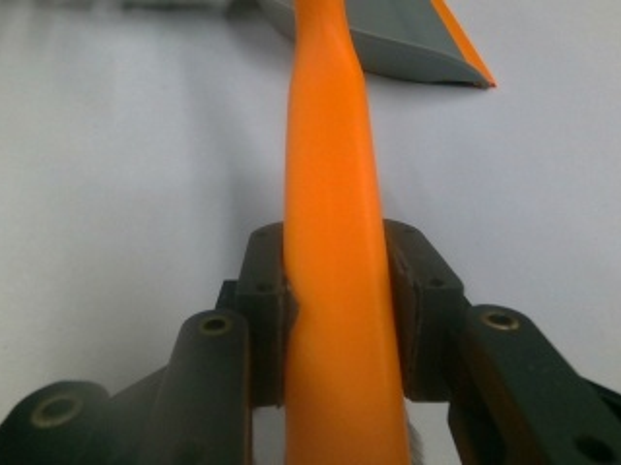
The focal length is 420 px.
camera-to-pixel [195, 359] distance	6.1 centimeters
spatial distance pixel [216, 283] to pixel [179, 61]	15.0 centimeters
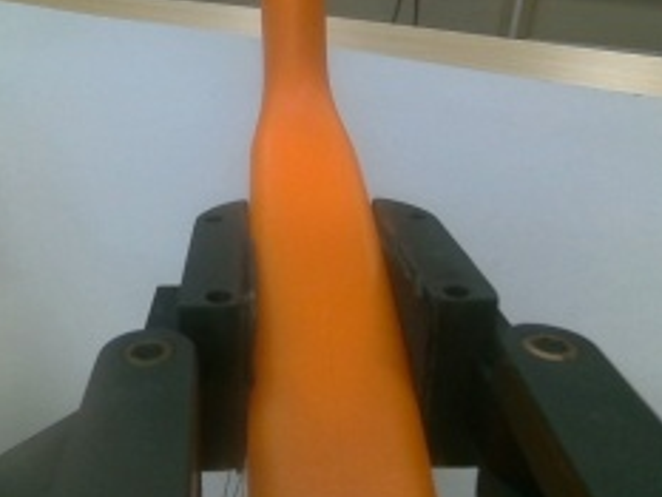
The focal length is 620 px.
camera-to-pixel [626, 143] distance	30.6 centimeters
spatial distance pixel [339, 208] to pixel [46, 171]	22.5 centimeters
